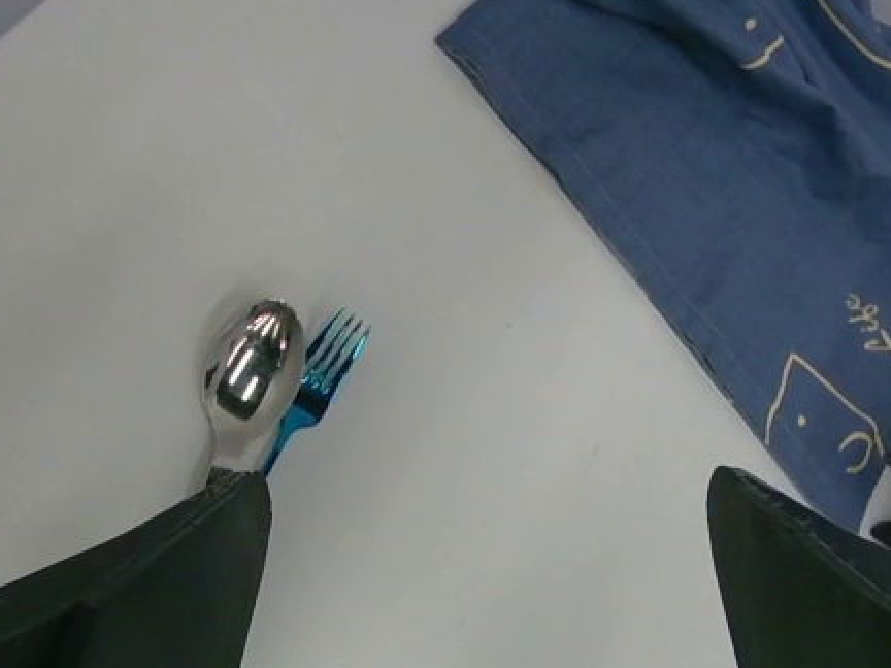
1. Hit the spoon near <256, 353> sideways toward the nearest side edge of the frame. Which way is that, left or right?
left
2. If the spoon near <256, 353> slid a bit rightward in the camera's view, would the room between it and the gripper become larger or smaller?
smaller
